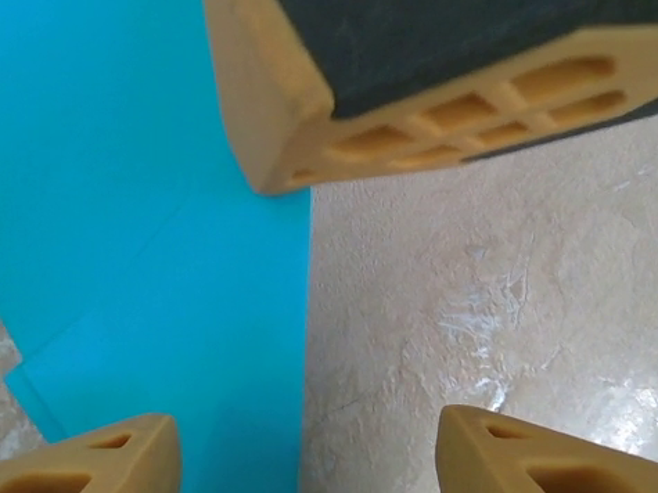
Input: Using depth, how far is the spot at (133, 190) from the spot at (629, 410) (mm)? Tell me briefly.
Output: Straight-line distance, the spot at (133, 190) to the spot at (629, 410): 142mm.
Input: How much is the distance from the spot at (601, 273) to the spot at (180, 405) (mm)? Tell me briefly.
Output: The spot at (601, 273) and the spot at (180, 405) sit about 118mm from each other.
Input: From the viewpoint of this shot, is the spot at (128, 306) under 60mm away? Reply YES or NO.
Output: NO
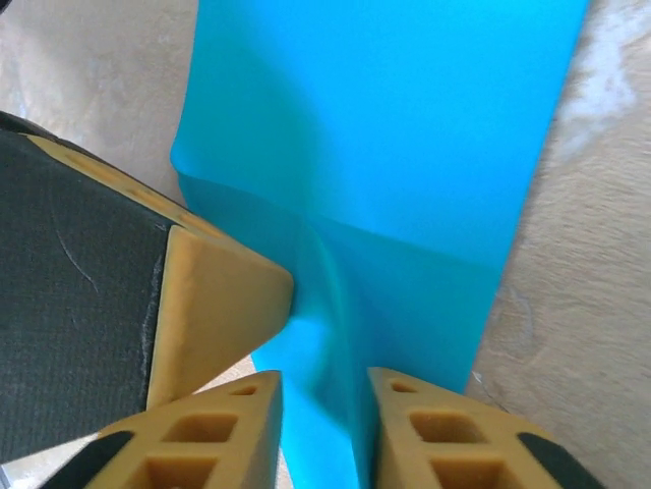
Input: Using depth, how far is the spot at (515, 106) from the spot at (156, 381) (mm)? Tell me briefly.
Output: Straight-line distance, the spot at (515, 106) to the spot at (156, 381): 82mm.
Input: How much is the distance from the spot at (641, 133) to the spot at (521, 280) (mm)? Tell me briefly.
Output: The spot at (641, 133) and the spot at (521, 280) sit about 30mm from each other.
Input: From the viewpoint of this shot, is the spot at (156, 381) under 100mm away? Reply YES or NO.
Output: YES
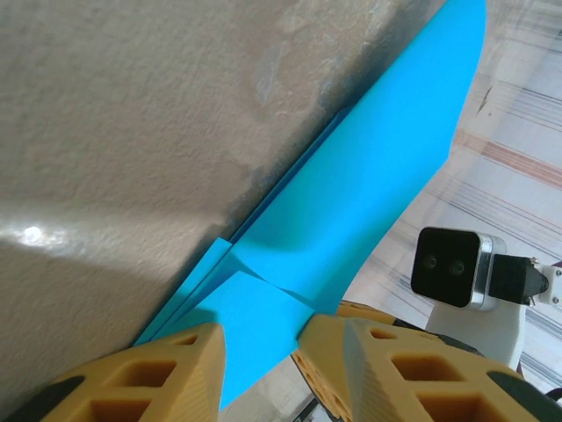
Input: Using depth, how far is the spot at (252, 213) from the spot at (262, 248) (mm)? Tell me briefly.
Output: Straight-line distance, the spot at (252, 213) to the spot at (262, 248): 11mm.
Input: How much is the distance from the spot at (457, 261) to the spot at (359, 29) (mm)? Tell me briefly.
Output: The spot at (457, 261) and the spot at (359, 29) sit about 150mm from each other.
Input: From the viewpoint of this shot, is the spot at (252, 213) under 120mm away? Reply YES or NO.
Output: YES
